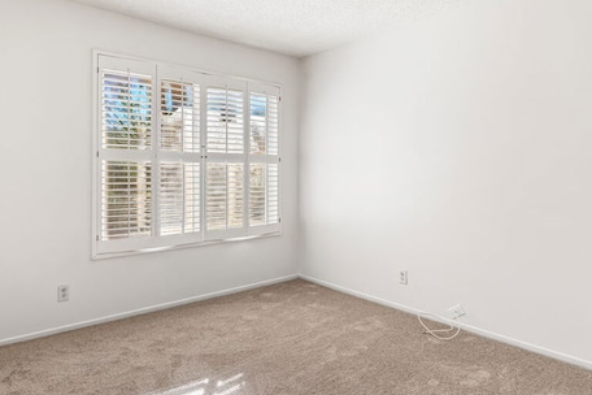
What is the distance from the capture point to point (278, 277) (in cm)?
435

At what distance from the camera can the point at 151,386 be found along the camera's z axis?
224 cm

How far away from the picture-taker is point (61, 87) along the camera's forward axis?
2.77 m

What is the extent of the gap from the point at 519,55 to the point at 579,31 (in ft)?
1.09

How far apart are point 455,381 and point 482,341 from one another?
27.9 inches

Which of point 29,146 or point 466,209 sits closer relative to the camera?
point 29,146

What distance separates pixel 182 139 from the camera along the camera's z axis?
3427 mm

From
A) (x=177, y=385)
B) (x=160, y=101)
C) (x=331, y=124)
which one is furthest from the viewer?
(x=331, y=124)

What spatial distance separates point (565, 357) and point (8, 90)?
3.96 m

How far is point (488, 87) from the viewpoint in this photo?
9.76 feet

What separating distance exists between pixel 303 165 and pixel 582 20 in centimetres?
261

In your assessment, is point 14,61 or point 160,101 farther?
point 160,101

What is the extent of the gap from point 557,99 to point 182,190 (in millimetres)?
2794

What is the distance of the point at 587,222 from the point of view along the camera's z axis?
261 cm

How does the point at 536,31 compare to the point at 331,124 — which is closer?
the point at 536,31

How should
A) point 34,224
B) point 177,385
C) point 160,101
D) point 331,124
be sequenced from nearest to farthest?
point 177,385 < point 34,224 < point 160,101 < point 331,124

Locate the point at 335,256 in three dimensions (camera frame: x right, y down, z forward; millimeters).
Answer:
(379, 579, 4151)

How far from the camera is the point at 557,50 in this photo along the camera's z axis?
8.71ft

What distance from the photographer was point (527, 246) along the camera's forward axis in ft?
9.37

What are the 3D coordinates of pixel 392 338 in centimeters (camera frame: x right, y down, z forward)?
(67, 98, 301)

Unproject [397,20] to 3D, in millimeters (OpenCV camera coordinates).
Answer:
(829, -1464, 3350)

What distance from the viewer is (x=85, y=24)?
2.85 m

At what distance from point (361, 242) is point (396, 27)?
1.93 meters
